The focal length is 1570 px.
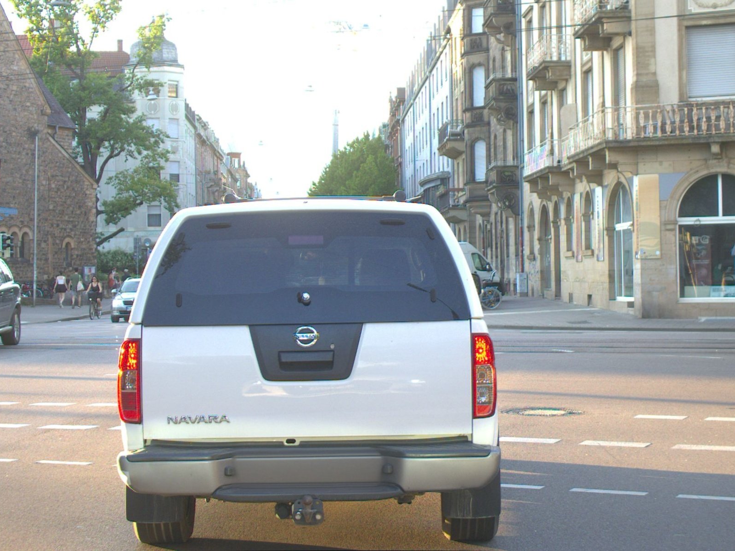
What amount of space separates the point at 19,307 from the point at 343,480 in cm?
2298

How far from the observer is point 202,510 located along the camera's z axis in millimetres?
8361

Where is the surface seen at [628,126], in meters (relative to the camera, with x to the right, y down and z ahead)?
(6.87, -3.89, 41.42)

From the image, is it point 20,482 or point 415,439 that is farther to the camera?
point 20,482

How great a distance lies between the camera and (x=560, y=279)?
60.2m

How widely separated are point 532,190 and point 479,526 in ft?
192

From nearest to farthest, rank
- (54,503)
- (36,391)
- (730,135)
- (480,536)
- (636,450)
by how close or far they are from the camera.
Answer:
(480,536), (54,503), (636,450), (36,391), (730,135)

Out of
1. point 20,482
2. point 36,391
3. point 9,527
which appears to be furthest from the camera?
point 36,391

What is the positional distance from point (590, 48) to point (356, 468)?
150 ft

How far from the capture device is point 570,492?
32.6 ft

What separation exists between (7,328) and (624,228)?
23143 millimetres

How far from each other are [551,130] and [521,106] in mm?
4864

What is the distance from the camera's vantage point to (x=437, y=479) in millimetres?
6843

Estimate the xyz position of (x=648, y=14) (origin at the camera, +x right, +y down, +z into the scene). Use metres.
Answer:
(7.45, -6.88, 41.78)

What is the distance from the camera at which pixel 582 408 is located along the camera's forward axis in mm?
14835

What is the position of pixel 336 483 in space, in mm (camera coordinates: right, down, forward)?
(-140, 914, 6950)

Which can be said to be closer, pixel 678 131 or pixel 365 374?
pixel 365 374

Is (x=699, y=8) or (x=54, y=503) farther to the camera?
(x=699, y=8)

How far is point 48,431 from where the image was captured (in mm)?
13677

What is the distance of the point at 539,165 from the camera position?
57108mm

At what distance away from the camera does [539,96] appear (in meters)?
64.2

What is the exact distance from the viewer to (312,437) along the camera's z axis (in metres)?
6.90

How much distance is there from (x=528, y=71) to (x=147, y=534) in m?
59.0
